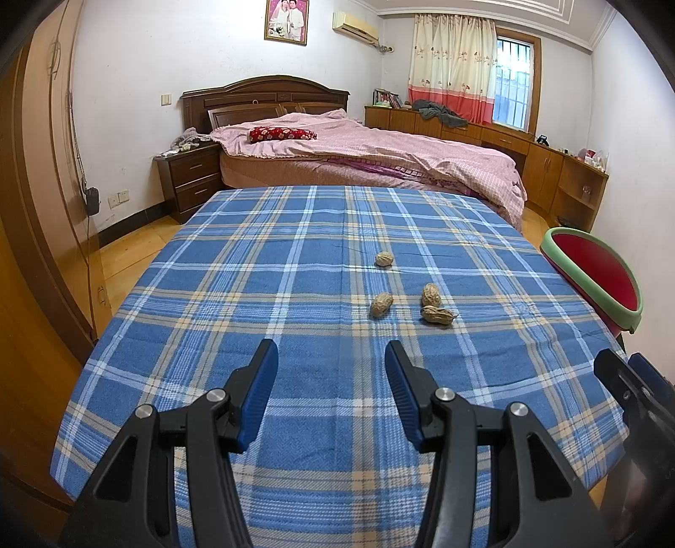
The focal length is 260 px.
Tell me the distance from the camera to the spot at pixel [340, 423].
137 millimetres

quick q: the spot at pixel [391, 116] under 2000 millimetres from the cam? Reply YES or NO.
NO

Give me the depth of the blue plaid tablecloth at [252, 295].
228 millimetres

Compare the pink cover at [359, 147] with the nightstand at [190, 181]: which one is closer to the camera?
The pink cover

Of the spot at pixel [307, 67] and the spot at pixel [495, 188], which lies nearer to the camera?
The spot at pixel [495, 188]

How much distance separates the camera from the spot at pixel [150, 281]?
239 millimetres

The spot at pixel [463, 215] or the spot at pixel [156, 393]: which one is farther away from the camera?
The spot at pixel [463, 215]

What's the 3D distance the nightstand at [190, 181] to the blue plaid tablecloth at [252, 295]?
1730 millimetres

